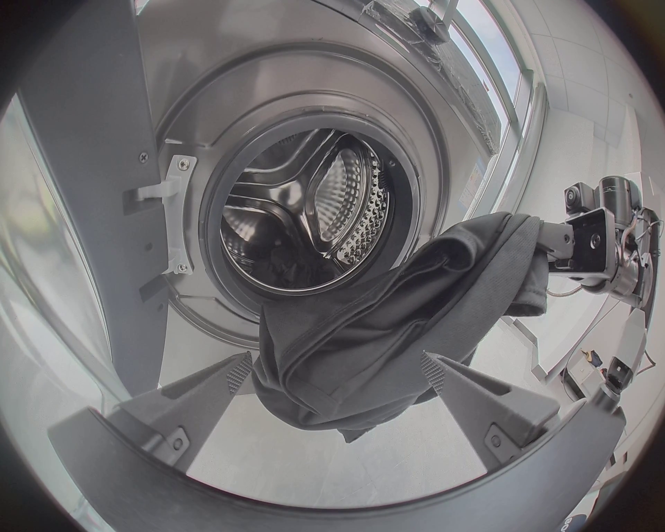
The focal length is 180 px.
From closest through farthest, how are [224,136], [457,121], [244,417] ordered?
[224,136]
[457,121]
[244,417]

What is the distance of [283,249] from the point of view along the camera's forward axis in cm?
46.4

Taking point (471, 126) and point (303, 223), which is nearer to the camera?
point (471, 126)

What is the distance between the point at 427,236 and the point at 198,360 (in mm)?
484

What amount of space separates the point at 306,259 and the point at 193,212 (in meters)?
0.314

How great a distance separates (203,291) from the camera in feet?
0.660

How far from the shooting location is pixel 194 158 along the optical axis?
0.402 ft

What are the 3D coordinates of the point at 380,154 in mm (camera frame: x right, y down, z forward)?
(69, -158, 228)

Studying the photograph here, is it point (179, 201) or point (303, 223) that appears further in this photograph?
point (303, 223)

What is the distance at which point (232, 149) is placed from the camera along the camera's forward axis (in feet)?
0.437

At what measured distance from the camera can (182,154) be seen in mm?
116

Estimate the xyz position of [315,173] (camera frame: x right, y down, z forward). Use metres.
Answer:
(-0.043, -0.242, 0.440)

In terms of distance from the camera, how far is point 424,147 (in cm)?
21.1

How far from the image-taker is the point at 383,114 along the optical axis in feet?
0.548

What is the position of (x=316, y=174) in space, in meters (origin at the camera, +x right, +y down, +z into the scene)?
(-0.042, -0.239, 0.442)

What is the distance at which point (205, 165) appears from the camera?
0.433 ft

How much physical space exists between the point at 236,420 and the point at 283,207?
0.567m

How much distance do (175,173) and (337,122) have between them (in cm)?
16.3

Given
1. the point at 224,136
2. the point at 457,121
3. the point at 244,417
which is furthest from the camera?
the point at 244,417

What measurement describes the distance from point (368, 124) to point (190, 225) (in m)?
0.217

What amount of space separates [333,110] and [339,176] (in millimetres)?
365

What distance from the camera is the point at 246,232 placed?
0.468m

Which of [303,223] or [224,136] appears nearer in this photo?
[224,136]
